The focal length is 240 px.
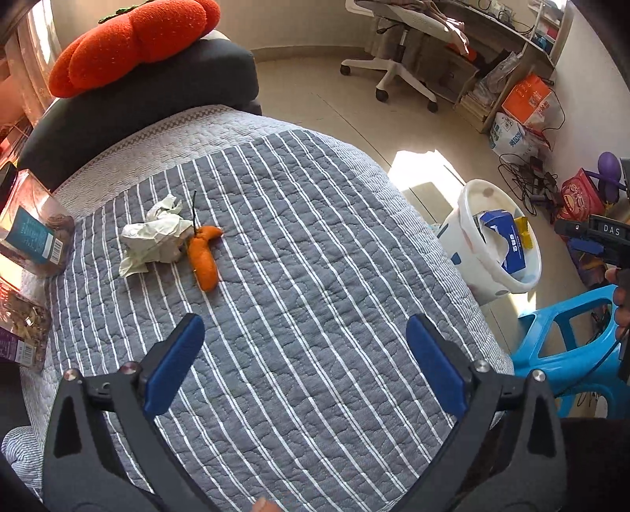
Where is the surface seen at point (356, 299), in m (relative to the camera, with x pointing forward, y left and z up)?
(0.235, -0.052, -0.052)

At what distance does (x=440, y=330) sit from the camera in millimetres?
225

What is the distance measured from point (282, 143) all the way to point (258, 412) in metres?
0.327

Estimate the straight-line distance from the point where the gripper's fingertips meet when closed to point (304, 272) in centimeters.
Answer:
11.4

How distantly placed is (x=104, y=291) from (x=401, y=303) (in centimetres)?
33.5

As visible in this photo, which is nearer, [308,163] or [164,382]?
[164,382]

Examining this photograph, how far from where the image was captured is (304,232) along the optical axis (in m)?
0.264

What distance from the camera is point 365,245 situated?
0.264 meters

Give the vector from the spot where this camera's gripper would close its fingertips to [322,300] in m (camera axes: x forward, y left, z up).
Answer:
(0.104, -0.018, -0.017)

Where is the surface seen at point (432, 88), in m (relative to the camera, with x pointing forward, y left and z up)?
(1.183, -0.857, 1.065)

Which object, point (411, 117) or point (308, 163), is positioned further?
point (411, 117)

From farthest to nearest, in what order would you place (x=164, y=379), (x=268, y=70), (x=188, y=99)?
(x=268, y=70) > (x=188, y=99) > (x=164, y=379)

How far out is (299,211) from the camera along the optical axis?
277 millimetres

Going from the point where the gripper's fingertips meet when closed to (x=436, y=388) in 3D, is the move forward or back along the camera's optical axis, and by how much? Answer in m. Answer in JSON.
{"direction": "back", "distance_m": 0.058}

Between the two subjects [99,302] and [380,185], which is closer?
[99,302]

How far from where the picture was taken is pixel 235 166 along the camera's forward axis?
0.292 m

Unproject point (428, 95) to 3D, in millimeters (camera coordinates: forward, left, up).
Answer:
(966, -653, 802)

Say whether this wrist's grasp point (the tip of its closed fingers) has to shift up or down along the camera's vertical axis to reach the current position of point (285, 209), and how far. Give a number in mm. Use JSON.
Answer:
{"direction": "up", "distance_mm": 79}

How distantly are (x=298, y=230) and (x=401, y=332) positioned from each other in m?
0.153

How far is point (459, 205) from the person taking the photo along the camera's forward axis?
0.269 meters

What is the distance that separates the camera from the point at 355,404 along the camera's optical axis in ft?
0.610

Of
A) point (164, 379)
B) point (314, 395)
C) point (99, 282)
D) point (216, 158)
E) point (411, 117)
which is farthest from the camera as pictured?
point (411, 117)

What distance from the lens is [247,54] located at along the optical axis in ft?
1.088

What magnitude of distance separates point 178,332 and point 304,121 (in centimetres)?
88.1

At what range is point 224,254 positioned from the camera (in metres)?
0.246

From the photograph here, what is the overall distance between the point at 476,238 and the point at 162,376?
31.2 centimetres

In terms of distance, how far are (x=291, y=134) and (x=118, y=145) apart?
0.310m
